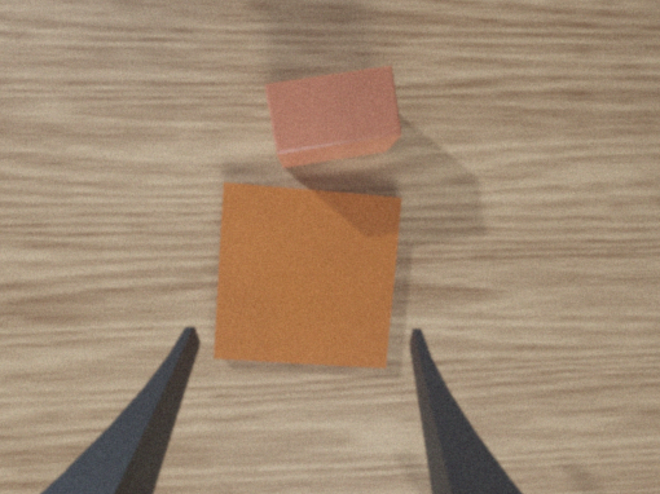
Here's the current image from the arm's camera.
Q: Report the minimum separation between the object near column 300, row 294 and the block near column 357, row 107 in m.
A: ~0.008 meters
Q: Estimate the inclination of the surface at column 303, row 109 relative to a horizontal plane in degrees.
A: ~0°
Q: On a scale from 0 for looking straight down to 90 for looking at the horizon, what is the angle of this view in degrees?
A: ~4°
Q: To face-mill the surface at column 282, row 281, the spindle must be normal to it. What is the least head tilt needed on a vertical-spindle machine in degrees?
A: ~0°
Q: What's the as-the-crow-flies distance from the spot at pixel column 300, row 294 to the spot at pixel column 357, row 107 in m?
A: ~0.075 meters
